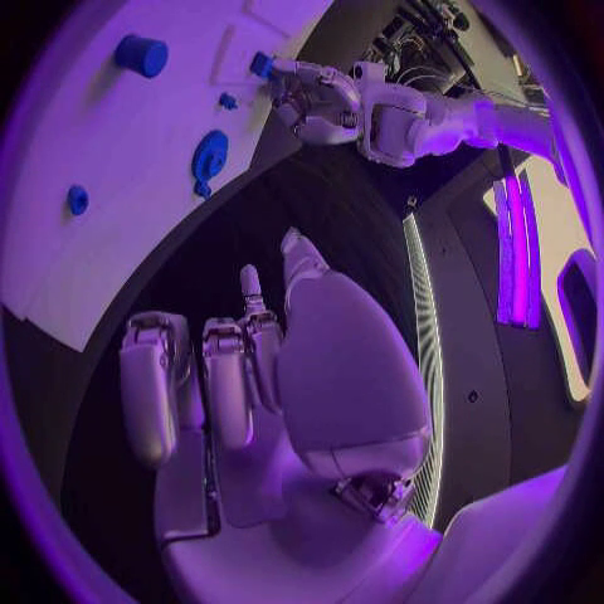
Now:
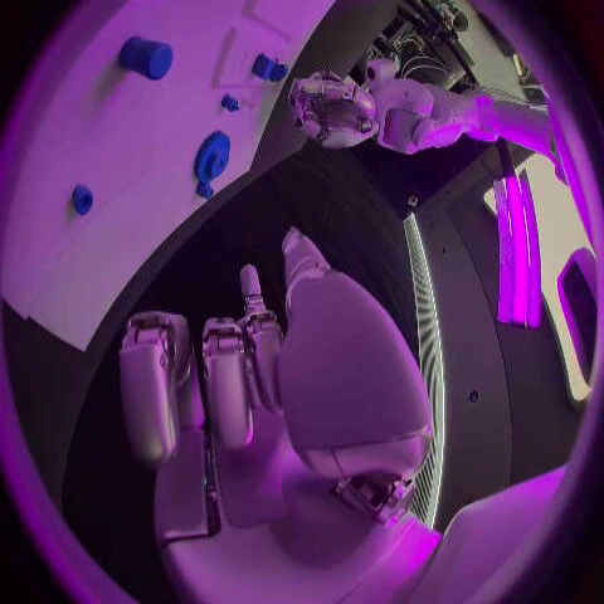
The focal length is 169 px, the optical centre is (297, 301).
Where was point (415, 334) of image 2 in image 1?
[414, 333]
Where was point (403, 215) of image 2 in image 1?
[402, 216]
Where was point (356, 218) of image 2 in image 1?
[355, 218]
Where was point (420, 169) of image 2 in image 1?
[420, 169]
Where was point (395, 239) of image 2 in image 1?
[394, 239]
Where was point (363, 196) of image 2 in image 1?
[362, 197]
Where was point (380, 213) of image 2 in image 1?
[379, 213]
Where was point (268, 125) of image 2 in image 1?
[267, 124]
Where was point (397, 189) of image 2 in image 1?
[396, 189]
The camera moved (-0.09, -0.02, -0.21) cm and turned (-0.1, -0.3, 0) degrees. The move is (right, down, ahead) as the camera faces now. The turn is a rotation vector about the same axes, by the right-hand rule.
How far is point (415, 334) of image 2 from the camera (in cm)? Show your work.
Same point in image 1: (414, 333)
Lens distortion: too large to triangulate
Depth by eye ~ 140.1 cm
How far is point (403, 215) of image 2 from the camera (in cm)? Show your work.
Same point in image 1: (402, 216)
Lens distortion: too large to triangulate
Depth by eye ~ 230.1 cm
